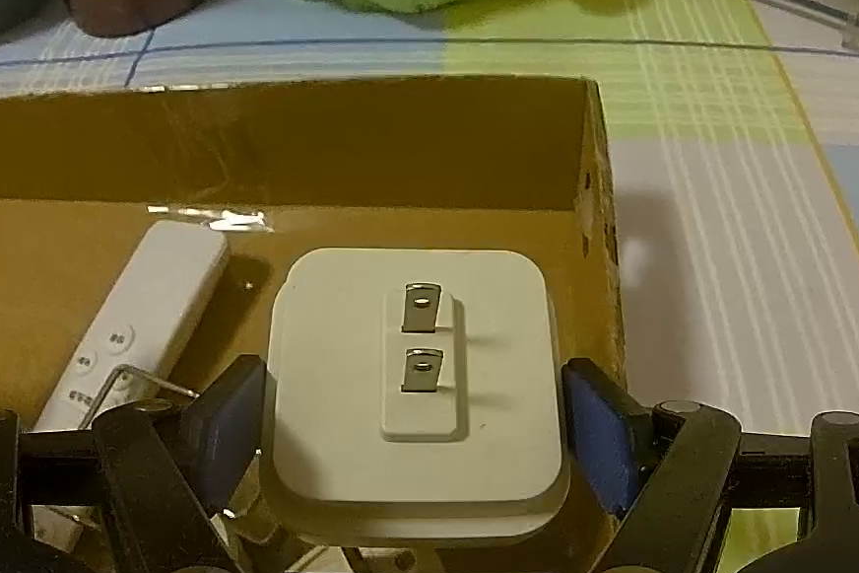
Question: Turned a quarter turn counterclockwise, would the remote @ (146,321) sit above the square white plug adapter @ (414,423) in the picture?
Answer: no

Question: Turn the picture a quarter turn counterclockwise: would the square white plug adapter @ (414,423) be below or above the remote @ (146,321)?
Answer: above

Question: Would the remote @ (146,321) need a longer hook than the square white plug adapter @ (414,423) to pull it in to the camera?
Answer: yes

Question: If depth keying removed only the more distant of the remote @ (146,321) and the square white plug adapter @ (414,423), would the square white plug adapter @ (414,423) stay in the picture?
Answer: yes

